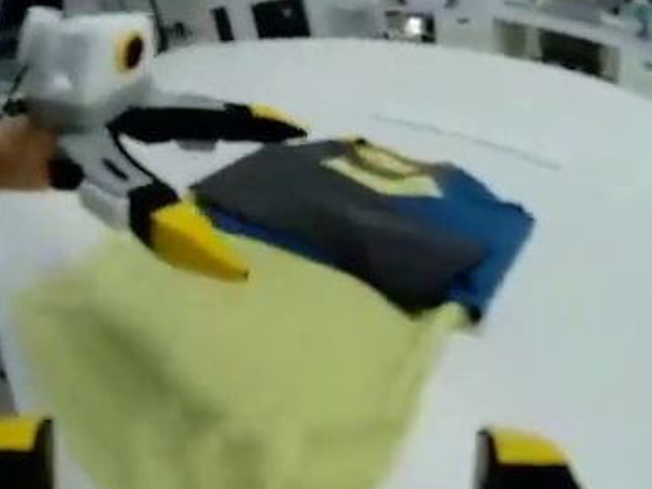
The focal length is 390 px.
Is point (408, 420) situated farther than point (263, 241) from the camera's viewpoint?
No

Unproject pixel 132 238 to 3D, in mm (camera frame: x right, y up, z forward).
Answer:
(-207, 7, 375)

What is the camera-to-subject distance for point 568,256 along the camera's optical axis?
29.4 cm

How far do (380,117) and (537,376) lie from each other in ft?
1.473

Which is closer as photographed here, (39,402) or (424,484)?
(424,484)

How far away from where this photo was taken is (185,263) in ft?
0.566

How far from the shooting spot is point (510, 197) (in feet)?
1.212

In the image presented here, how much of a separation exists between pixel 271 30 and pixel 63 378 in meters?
2.824

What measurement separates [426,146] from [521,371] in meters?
0.327

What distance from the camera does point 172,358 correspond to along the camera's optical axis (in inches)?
9.81

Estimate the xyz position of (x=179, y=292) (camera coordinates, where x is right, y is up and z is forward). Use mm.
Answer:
(-121, -41, 303)

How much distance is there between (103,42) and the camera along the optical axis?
6.51 inches

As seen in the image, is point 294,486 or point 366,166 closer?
point 294,486

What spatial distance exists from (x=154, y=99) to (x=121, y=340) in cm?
18.8

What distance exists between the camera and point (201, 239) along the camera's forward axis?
0.552 feet

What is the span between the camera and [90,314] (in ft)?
0.942

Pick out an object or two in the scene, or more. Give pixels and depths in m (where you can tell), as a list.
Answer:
- white table (641, 307)
- yellow template sheet (223, 380): 0.233 m

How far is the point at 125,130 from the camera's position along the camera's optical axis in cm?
22.7
